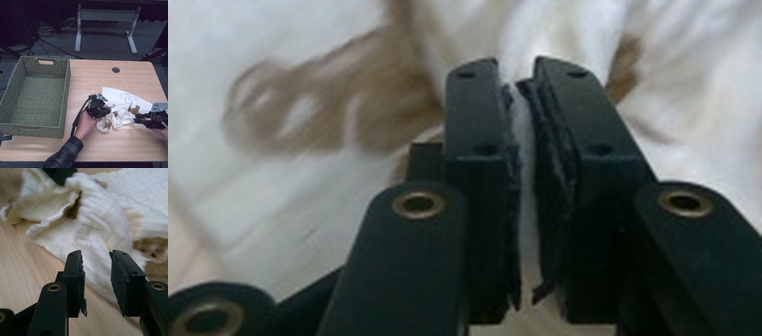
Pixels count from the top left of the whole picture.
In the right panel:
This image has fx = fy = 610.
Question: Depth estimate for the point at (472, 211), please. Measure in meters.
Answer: 0.081 m

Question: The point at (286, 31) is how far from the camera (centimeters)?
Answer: 14.7 cm

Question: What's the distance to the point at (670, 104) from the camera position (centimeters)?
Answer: 14.1 cm

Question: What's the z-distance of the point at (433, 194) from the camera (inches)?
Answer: 3.0 in

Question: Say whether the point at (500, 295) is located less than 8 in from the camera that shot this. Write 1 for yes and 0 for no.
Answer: 1

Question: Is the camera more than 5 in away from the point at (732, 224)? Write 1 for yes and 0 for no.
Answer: 0

